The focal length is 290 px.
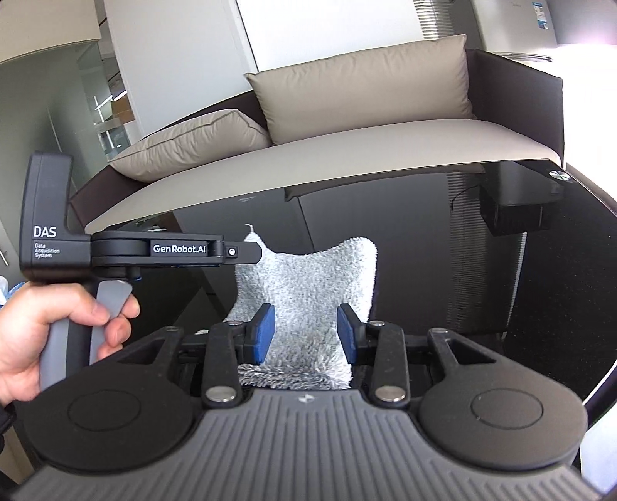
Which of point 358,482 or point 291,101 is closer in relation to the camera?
point 358,482

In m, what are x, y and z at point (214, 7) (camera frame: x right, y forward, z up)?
(-0.523, 1.184, 1.381)

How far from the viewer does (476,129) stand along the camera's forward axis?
0.77 m

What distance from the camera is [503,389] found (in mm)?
49

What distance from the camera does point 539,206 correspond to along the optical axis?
0.893 ft

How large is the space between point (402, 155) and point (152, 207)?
0.85 metres

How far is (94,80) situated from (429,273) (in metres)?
4.17

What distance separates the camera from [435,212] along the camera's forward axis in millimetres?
331

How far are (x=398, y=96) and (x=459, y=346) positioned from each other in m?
1.13

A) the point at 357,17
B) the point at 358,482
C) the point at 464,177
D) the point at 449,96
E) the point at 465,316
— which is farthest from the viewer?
the point at 357,17

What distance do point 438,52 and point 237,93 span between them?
3.618 feet

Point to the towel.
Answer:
(309, 292)

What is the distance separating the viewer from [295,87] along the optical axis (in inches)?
42.39

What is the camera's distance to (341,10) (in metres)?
1.08

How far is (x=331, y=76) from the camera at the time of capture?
3.322 ft

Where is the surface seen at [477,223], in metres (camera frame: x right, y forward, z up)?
(0.198, 0.287, 0.025)

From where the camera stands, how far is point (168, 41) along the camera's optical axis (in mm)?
1349

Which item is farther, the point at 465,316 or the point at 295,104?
the point at 295,104
